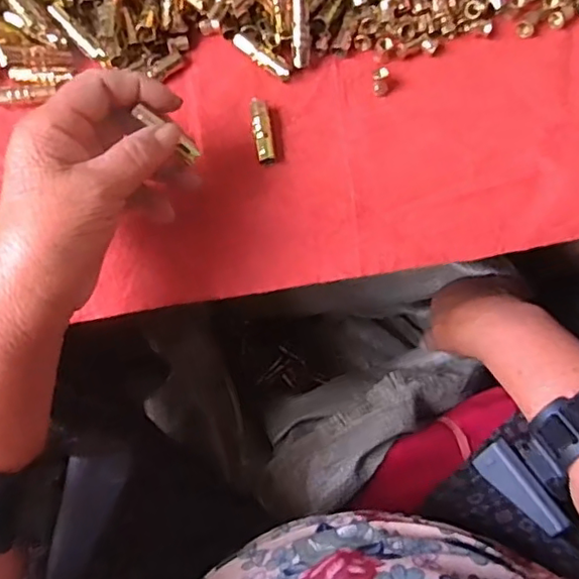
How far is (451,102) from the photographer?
0.371 m

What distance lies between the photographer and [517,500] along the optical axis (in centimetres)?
40.0

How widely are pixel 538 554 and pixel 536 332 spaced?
5.88 inches

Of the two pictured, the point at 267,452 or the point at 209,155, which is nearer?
the point at 209,155

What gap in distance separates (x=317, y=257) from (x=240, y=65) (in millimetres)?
132

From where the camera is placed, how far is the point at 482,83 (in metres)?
0.376

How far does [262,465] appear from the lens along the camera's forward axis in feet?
1.677

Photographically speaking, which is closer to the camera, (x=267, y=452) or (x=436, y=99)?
(x=436, y=99)

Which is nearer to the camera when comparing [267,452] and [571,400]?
[571,400]

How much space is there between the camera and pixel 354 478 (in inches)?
19.24

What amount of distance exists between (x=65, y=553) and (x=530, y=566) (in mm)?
273

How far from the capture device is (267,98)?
0.372 metres

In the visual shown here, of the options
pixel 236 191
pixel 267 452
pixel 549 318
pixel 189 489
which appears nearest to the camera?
pixel 236 191

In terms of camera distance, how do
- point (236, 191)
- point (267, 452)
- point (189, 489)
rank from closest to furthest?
point (236, 191), point (189, 489), point (267, 452)

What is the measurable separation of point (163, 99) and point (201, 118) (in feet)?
0.214

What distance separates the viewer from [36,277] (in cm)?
26.0

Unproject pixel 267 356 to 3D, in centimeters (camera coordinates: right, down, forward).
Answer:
(-2.7, 8.4, 74.7)

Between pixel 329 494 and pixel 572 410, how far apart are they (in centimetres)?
20.8

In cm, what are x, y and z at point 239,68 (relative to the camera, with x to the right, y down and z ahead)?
(-3.1, -13.9, 37.6)

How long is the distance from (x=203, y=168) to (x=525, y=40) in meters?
0.220

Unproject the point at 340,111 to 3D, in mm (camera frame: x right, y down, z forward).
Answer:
(31, -110, 369)

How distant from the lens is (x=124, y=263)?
0.356m

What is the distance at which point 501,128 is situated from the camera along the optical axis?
0.364m
